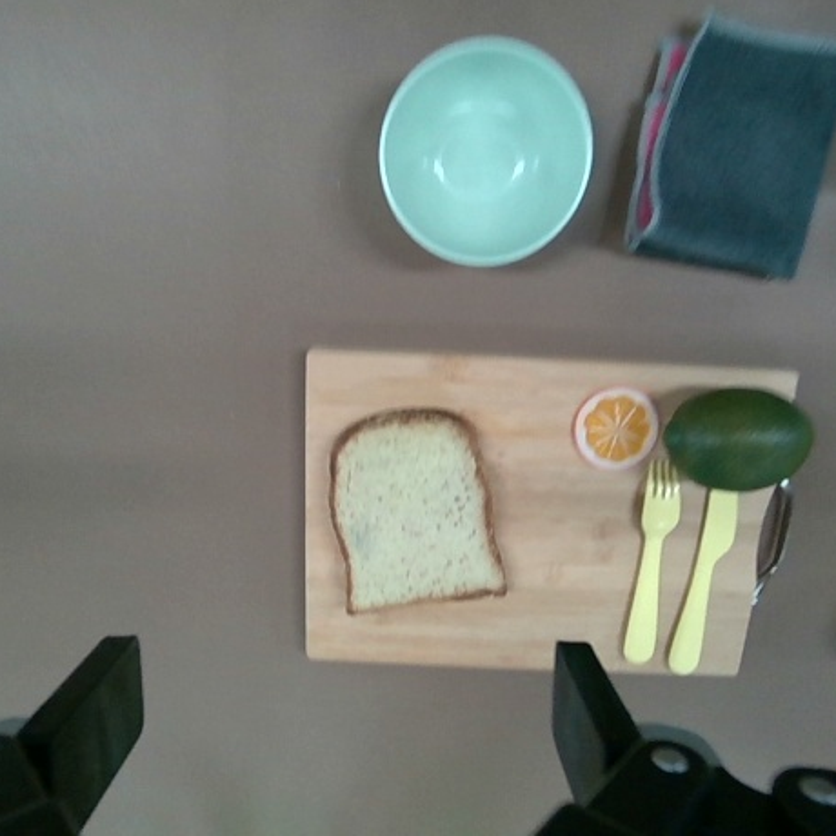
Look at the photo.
Along the approach direction, how far must the gripper still advance to reach the blue bowl near (487, 135), in inches? No need to be exact.
11 inches

What's the horizontal offset of the blue bowl near (487, 135) from the tool tip in this view, in inches? No need to be exact.
Right: 3 inches

in gripper frame, up/down to the blue bowl near (487, 135), in inches? No need to be exact.
Up: 8 inches

